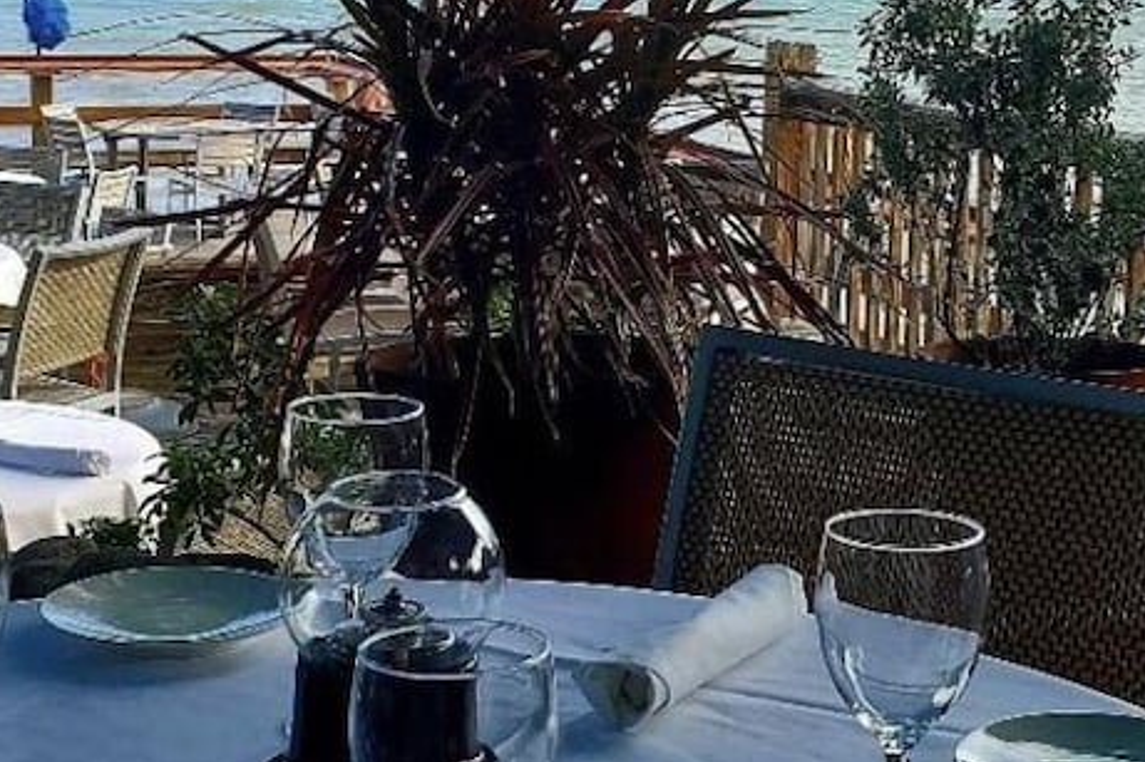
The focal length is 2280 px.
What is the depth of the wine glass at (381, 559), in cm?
130.8
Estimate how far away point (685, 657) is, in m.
1.577
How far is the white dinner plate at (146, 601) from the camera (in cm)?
174.0
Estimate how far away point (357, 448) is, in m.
1.541
